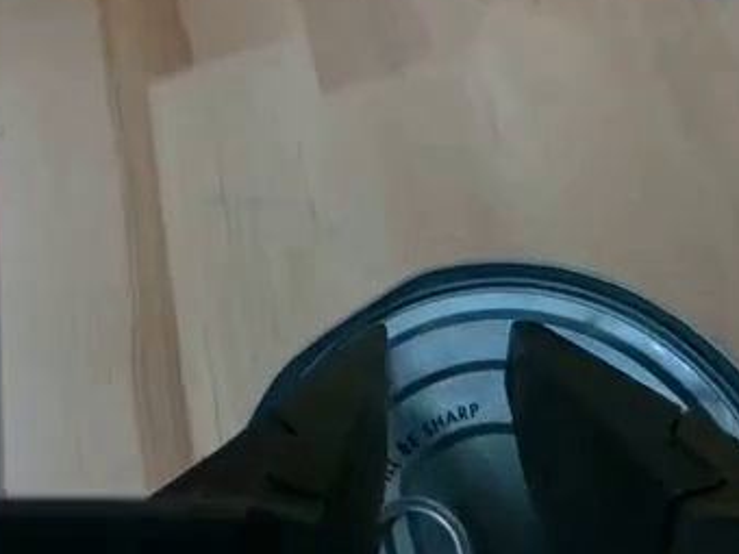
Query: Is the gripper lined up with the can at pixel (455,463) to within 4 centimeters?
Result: Yes.
